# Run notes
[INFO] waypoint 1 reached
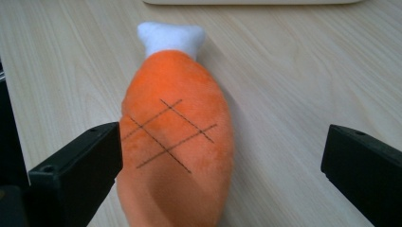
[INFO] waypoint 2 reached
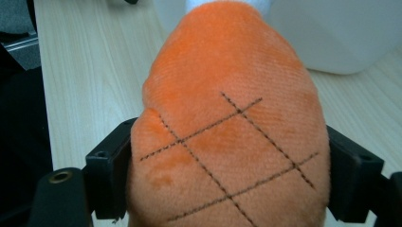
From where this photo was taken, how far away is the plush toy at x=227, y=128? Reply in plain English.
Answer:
Relative to the camera, the plush toy at x=227, y=128 sits at a depth of 2.2 inches.
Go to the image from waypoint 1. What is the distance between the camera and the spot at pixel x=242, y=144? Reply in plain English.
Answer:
The z-distance from the camera to the spot at pixel x=242, y=144 is 6.2 inches.
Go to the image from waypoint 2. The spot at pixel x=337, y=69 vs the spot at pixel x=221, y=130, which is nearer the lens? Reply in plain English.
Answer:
Measured from the camera, the closer of the spot at pixel x=337, y=69 and the spot at pixel x=221, y=130 is the spot at pixel x=221, y=130.
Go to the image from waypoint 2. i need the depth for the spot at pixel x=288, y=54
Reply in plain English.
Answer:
The spot at pixel x=288, y=54 sits 2.6 inches from the camera.
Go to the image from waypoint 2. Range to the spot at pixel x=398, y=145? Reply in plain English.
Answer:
The camera sees the spot at pixel x=398, y=145 at a depth of 8.1 inches.
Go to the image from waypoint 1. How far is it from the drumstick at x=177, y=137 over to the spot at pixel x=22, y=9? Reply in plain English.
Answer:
The estimated distance from the spot at pixel x=22, y=9 to the drumstick at x=177, y=137 is 10.6 inches.
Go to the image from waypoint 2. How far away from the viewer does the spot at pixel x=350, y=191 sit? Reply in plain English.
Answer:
Looking through the camera, the spot at pixel x=350, y=191 is about 2.5 inches away.
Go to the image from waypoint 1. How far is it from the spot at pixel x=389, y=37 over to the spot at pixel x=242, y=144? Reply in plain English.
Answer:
The actual distance between the spot at pixel x=389, y=37 and the spot at pixel x=242, y=144 is close to 6.3 inches.
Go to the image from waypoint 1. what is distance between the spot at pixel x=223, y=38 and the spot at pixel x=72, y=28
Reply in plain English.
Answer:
The segment joining the spot at pixel x=223, y=38 and the spot at pixel x=72, y=28 has a length of 6.5 inches.
